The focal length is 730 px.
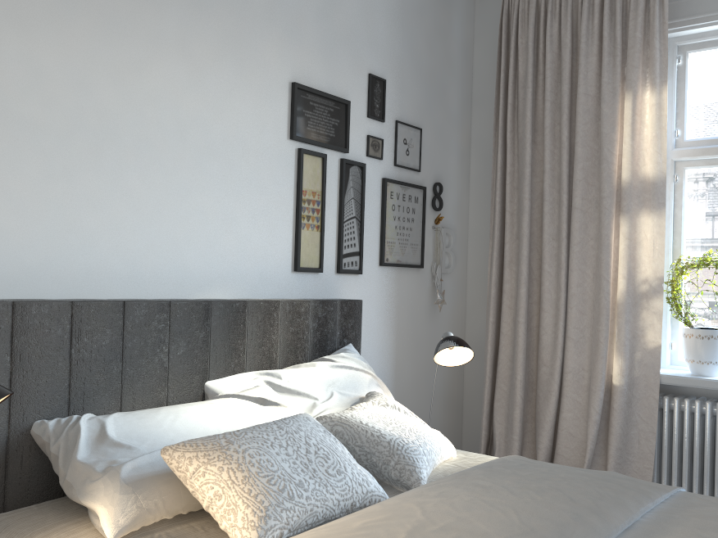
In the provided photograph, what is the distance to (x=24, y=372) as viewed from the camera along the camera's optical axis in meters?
1.88

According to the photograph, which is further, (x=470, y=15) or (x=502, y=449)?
(x=470, y=15)

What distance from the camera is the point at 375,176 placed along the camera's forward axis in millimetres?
3390

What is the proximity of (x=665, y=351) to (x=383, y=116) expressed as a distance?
175 cm

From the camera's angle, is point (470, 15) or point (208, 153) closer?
point (208, 153)

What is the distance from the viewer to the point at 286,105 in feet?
9.51

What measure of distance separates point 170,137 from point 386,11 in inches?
58.0

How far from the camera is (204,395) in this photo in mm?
2372

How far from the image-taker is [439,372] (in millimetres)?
3878

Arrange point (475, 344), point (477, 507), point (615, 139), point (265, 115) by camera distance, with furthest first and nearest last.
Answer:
point (475, 344), point (615, 139), point (265, 115), point (477, 507)

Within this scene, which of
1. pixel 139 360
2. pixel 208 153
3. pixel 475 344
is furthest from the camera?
pixel 475 344

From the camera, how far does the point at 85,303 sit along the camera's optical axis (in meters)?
2.02

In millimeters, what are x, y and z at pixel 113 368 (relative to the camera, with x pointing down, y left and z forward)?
(291, 714, 2093)

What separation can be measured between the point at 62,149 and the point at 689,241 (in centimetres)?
283

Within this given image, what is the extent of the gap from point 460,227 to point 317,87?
52.5 inches

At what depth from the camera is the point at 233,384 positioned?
7.94ft

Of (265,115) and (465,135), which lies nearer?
(265,115)

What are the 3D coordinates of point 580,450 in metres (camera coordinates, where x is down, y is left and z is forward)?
(0.84, -1.02, 3.39)

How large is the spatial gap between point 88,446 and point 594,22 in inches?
115

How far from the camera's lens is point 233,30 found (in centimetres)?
266

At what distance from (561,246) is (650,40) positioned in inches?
39.7

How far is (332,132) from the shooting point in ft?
10.2

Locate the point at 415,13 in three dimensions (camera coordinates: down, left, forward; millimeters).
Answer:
(-1277, -284, 3639)
